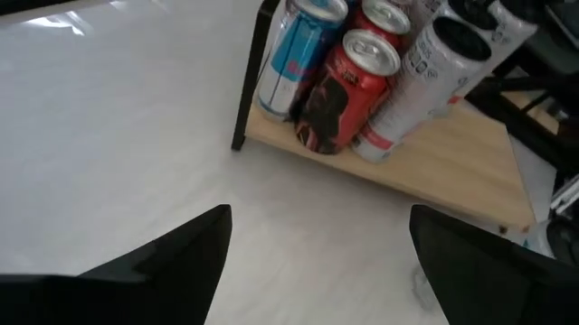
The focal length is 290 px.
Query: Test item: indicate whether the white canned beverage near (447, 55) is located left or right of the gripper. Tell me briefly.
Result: Right.
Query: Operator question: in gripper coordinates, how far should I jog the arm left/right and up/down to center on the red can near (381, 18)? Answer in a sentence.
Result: The gripper should go 74 millimeters right and 93 millimeters up.
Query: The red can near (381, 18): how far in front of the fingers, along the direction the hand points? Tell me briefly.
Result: Close to 213 millimeters.
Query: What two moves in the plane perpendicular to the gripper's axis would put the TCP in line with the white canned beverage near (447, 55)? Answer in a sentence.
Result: Move 109 millimeters right and 59 millimeters up.
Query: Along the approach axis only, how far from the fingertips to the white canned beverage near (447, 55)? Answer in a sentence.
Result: I'd say 144 millimeters.
